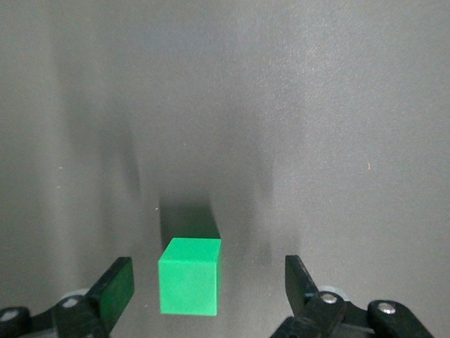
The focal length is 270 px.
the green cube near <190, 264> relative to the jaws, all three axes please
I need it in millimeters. Looks like 11 mm left, 9 mm up and 4 mm back.
